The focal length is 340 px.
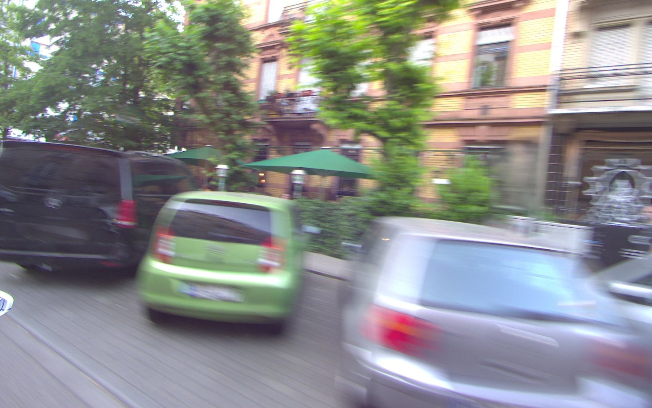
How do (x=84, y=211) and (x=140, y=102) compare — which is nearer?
(x=84, y=211)

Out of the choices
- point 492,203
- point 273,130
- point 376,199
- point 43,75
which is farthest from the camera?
point 273,130

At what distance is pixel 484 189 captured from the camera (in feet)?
22.0

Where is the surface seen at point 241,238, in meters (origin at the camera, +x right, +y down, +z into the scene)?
(-0.87, 0.24, 3.39)

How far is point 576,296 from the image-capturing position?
2.24 m

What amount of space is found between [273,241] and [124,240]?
242 cm

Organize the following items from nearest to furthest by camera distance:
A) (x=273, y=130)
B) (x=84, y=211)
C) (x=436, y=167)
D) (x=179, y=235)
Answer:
(x=179, y=235) → (x=84, y=211) → (x=436, y=167) → (x=273, y=130)

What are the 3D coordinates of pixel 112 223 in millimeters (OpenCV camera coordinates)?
(-2863, 134, 4465)

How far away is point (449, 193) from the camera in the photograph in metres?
6.82

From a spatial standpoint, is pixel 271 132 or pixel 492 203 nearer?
pixel 492 203

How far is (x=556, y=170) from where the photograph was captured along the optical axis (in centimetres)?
962

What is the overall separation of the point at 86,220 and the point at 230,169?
7840mm

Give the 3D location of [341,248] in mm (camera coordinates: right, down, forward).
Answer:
(347, 834, 8361)

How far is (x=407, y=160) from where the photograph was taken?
310 inches

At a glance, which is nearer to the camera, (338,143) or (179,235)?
(179,235)

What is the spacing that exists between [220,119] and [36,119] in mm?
9931

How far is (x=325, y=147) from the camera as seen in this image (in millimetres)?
12311

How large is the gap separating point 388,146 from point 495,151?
4049 millimetres

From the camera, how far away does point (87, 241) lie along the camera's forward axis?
441 cm

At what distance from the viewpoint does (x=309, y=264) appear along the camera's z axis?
7.19 metres

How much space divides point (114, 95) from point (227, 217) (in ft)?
39.0

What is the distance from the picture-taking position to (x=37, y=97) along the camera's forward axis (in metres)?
11.2

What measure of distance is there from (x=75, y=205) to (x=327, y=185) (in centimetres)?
996
